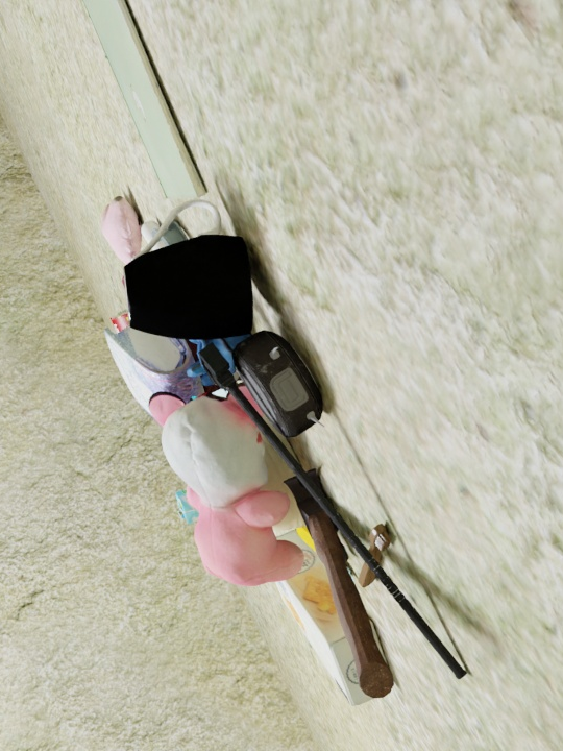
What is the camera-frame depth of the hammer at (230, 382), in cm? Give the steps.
Opposite edges: (204, 348), (458, 678)
True span across the line of sight ≈ 34.1 cm
Span in pixels = √((458 - 204)² + (678 - 348)²) = 416 px
Focal length ≈ 960 px
Depth = focal length × true span / span in pixels = 960 × 34.1 / 416 = 78.7 cm
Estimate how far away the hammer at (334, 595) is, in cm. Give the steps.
Opposite edges: (285, 481), (368, 700)
True span across the line of sight ≈ 20.1 cm
Span in pixels = √((368 - 285)² + (700 - 481)²) = 234 px
Depth = focal length × true span / span in pixels = 960 × 20.1 / 234 = 82.5 cm
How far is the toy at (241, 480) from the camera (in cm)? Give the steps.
Opposite edges: (200, 396), (263, 583)
True span across the line of sight ≈ 20.3 cm
Span in pixels = √((263 - 200)² + (583 - 396)²) = 197 px
Depth = focal length × true span / span in pixels = 960 × 20.3 / 197 = 98.9 cm
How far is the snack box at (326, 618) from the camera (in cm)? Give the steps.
Opposite edges: (283, 535), (353, 704)
True span across the line of sight ≈ 21.8 cm
Span in pixels = √((353 - 283)² + (704 - 535)²) = 183 px
Depth = focal length × true span / span in pixels = 960 × 21.8 / 183 = 114.4 cm
